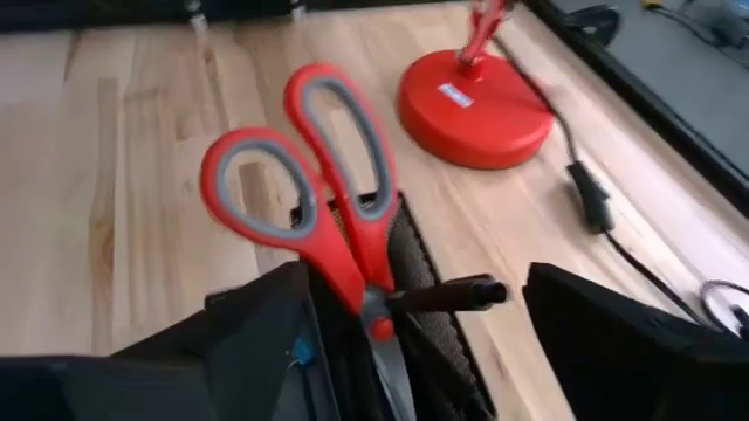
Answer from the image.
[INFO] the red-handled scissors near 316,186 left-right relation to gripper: left
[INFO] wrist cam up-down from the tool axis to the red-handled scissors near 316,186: up: 0.013 m
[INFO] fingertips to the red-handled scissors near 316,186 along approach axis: 0.046 m
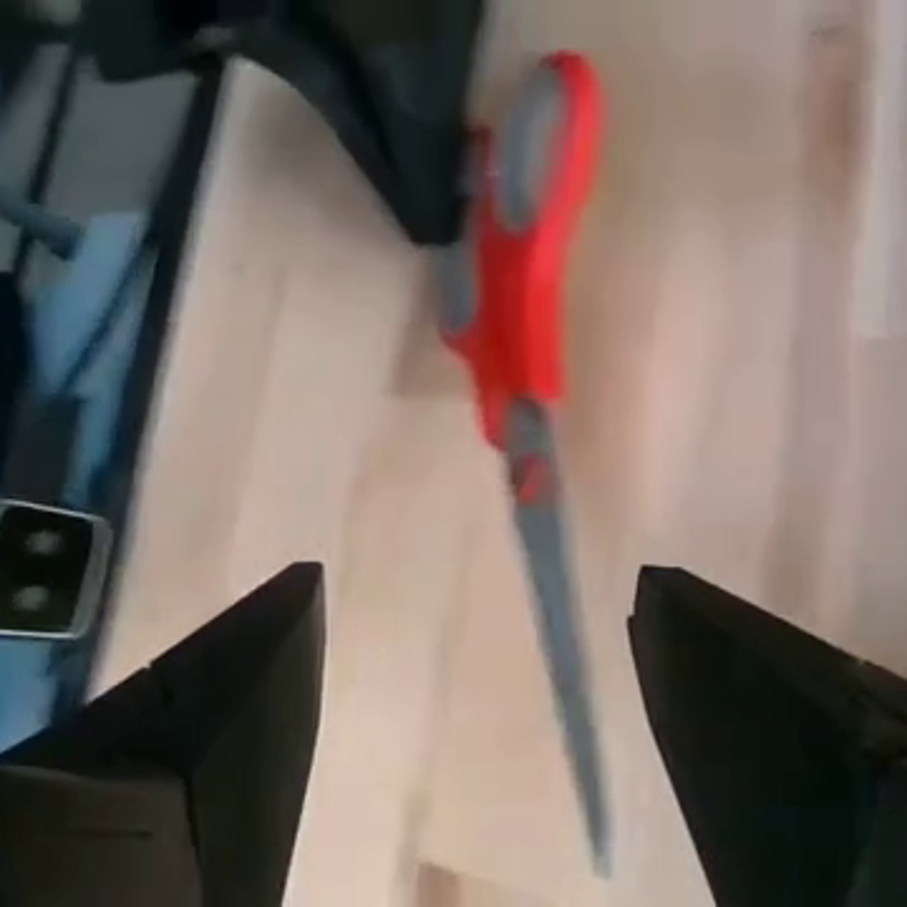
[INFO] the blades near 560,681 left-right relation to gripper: right
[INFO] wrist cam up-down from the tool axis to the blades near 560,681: down: 0.071 m
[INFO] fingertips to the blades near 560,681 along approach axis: 0.079 m
